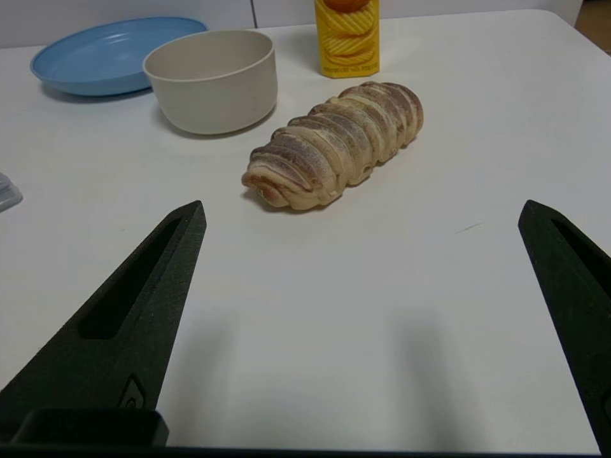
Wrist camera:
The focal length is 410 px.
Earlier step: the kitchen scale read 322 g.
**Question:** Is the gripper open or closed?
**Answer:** Open

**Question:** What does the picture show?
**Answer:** A gripper's view of a white table with a bread roll, a bowl, a plate and a yellow container on it.

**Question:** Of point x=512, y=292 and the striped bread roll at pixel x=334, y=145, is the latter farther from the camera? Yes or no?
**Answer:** yes

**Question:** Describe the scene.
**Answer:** A white table holds a ridged, brown-and-cream bread roll, with a beige bowl and a blue plate behind it. A yellow container stands near the back edge, partly cut off by the top of the picture. Two dark gripper fingers reach in from the left and right sides.

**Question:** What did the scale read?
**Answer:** The scale read 322 g.

